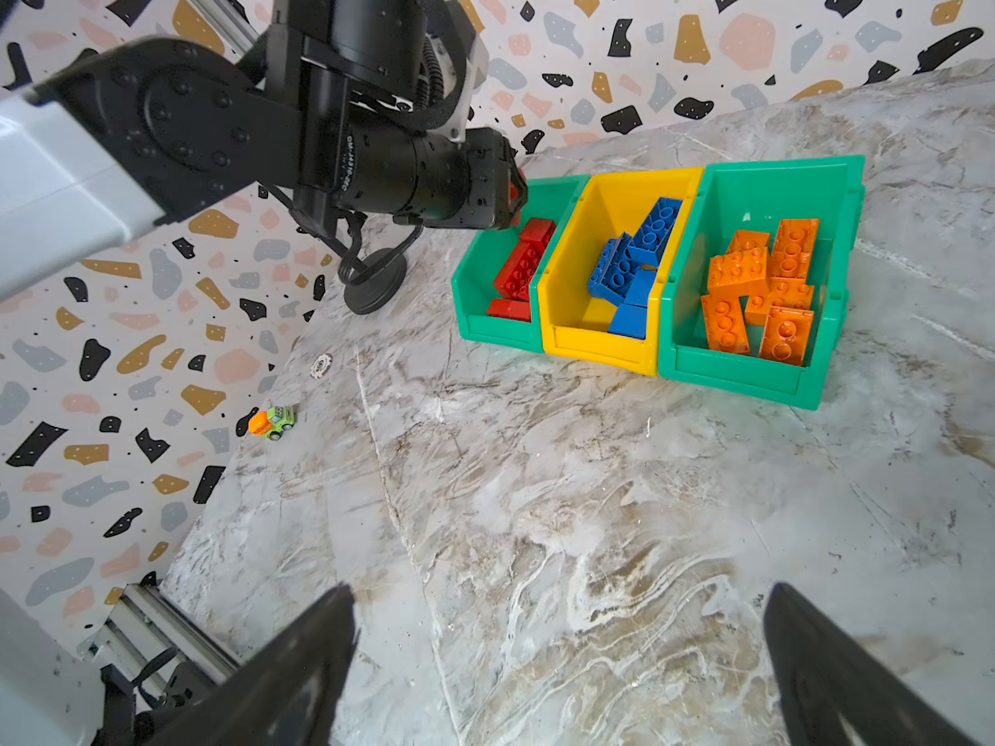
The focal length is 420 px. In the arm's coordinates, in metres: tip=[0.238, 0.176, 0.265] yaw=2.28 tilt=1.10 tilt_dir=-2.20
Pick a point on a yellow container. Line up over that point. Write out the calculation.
Yellow container: at (616, 200)
Going straight down, the gripper lands at: (711, 649)
Offset right in the image ≈ -0.020 m
Offset up in the image ≈ 0.378 m
Image right, in the arm's axes = (cos(yaw), sin(yaw)) = (cos(2.28), sin(2.28)) = (-0.651, 0.759)
Image up, in the arm's axes = (-sin(yaw), cos(yaw)) = (-0.759, -0.651)
Move = offset right * image right + offset up * image up = -0.020 * (-0.651, 0.759) + 0.378 * (-0.759, -0.651) = (-0.274, -0.261) m
Goal = tip + move = (0.238, 0.176) + (-0.274, -0.261) = (-0.036, -0.085) m
Distance to move = sqrt((-0.274)^2 + (-0.261)^2) = 0.378 m
Lined up to begin with (within 0.02 m)? 0.378 >= 0.02, so no
